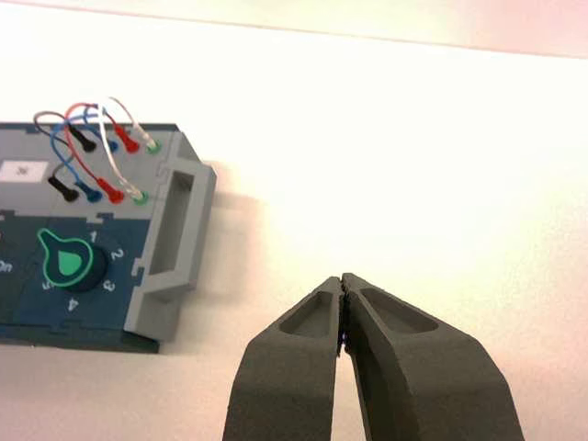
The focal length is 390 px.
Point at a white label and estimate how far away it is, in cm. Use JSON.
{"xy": [22, 172], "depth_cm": 38.7}
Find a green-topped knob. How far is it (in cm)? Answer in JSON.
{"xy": [76, 261], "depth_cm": 31.9}
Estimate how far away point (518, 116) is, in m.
0.482
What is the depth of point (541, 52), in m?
0.519
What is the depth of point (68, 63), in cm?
57.1
